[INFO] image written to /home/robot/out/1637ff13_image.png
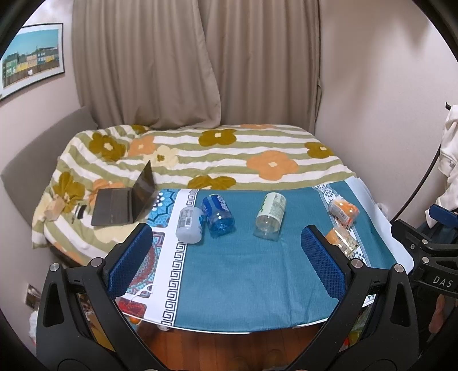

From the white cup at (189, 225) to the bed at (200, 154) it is 29.8 inches.
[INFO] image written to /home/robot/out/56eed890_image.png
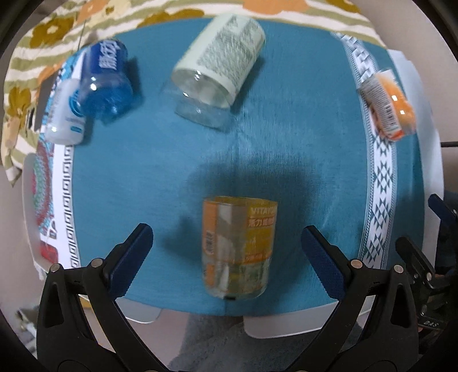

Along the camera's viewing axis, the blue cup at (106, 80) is 4.9 inches out.
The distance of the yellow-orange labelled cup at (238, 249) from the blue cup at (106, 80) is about 7.5 inches.
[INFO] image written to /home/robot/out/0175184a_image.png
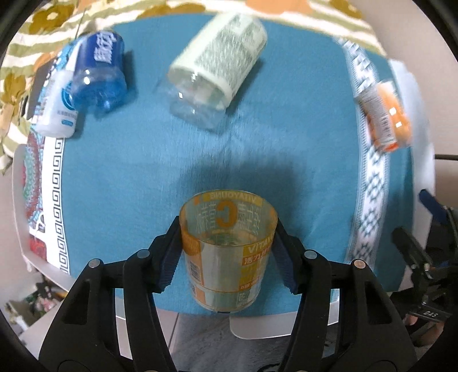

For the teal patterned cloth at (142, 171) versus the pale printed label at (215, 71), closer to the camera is the pale printed label.
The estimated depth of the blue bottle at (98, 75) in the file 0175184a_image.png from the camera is 4.4 inches.
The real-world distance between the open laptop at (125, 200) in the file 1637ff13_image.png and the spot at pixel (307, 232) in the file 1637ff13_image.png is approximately 35.4 inches.
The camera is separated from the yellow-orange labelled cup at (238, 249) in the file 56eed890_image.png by 4.3 inches.
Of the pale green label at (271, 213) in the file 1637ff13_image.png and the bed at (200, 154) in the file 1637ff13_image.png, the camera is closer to the pale green label.
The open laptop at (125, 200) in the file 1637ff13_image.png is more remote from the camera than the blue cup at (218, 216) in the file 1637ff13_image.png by 15.5 inches.
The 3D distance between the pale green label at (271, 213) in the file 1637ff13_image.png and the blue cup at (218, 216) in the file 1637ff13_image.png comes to 4.8 inches.
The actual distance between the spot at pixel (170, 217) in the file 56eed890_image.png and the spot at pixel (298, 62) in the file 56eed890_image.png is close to 9.2 inches.
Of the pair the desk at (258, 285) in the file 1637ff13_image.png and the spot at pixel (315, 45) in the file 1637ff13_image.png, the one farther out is the spot at pixel (315, 45) in the file 1637ff13_image.png.
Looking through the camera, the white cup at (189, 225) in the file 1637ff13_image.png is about 14.7 inches away.
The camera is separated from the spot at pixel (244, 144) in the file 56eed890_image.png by 6.7 inches.
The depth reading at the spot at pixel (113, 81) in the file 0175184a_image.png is 5.0 inches.
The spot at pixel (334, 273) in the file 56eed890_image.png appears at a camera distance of 2.5 inches.
